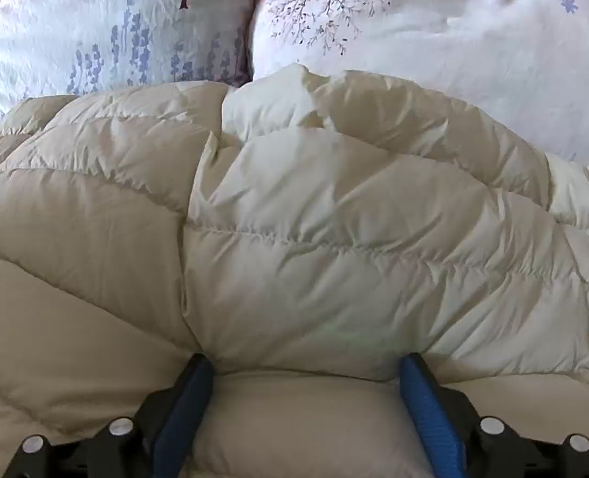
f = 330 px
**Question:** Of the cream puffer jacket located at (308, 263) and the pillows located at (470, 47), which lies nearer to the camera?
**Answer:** the cream puffer jacket

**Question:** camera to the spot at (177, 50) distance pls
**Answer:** approx. 23.6 cm

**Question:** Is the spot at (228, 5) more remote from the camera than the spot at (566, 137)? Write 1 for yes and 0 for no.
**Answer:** 1

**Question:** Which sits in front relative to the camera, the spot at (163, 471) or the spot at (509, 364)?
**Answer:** the spot at (163, 471)

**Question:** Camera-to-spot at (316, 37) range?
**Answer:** approx. 21.3 cm

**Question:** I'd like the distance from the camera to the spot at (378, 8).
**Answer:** approx. 19.3 cm

